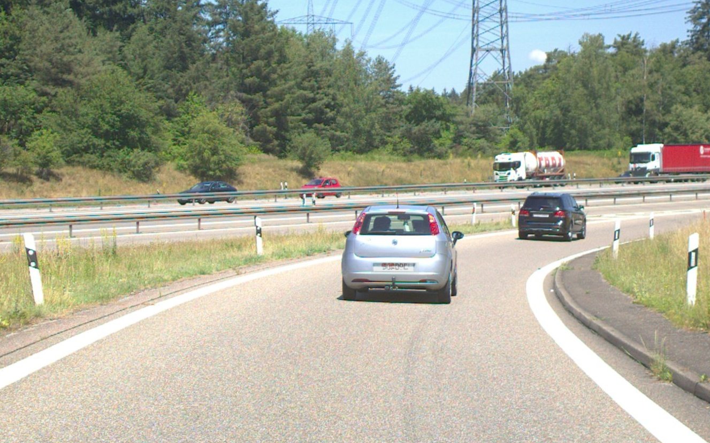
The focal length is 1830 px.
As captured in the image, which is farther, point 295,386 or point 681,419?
point 295,386

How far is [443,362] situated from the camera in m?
17.9

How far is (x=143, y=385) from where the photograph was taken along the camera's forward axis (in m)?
15.0

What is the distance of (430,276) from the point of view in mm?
26375

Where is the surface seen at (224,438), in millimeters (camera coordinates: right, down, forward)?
(-849, 1406, 11906)

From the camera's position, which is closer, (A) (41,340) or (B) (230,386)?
(B) (230,386)

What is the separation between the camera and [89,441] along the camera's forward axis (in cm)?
1162

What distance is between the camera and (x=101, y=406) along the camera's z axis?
1353 cm

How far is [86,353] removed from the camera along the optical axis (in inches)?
699

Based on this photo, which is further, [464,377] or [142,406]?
[464,377]

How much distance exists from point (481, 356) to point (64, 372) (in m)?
4.65

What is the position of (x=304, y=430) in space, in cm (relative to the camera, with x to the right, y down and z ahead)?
(-34, 141, 1240)

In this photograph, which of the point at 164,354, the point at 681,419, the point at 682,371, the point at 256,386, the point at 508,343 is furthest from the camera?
the point at 508,343

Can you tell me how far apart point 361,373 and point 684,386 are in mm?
2845

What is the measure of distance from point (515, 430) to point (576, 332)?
10007 mm

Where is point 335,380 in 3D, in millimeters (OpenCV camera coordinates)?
(-172, 1361, 15788)

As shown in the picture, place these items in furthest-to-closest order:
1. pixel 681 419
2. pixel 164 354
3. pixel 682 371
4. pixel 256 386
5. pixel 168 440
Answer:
pixel 164 354 > pixel 682 371 > pixel 256 386 > pixel 681 419 > pixel 168 440

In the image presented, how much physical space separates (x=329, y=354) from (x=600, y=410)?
4.84 metres

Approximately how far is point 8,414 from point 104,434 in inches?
48.6

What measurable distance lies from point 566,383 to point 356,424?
3684 mm

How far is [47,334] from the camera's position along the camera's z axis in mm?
20172

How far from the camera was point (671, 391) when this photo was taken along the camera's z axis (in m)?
15.5

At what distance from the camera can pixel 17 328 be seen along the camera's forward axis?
20.7m
